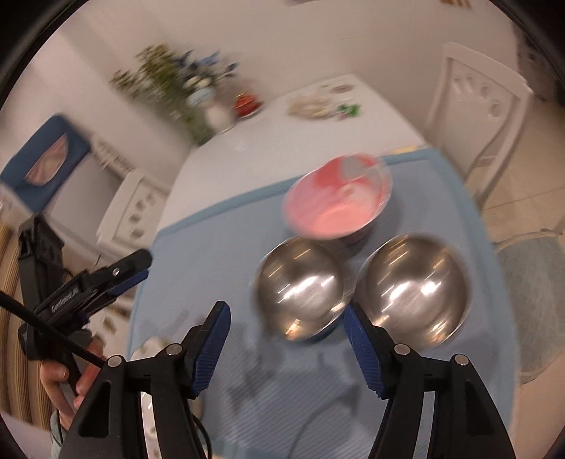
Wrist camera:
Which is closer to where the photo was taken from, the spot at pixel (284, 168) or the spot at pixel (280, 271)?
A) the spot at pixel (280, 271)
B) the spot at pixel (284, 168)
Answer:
A
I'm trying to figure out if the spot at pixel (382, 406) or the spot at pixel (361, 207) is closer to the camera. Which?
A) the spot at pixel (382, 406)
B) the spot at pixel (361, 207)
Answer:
A
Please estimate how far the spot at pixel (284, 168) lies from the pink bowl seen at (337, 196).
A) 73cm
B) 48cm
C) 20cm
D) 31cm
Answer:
C
